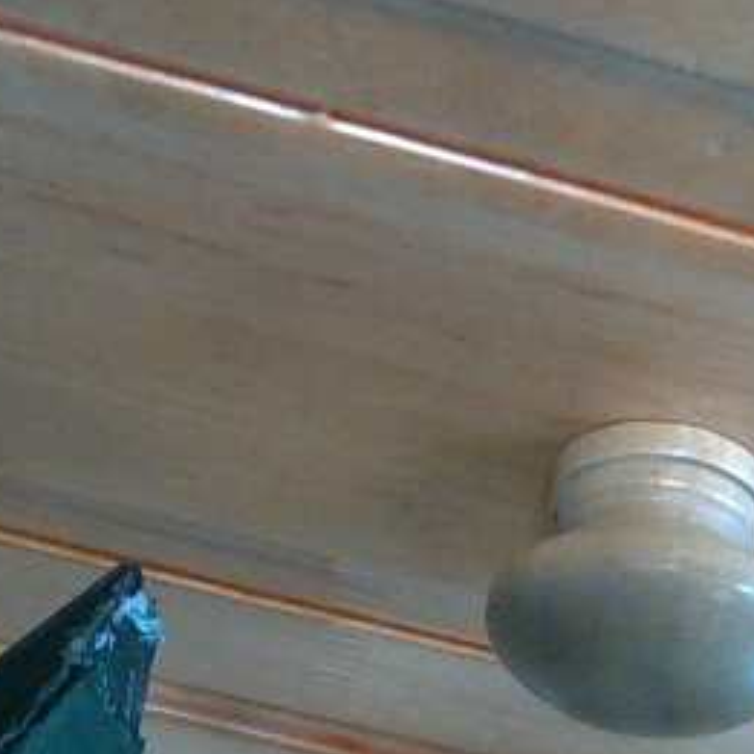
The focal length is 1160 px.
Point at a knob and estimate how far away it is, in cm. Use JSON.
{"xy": [654, 605], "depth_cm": 7.9}
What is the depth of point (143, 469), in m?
0.107
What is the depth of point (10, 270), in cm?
8.8
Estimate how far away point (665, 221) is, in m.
0.074
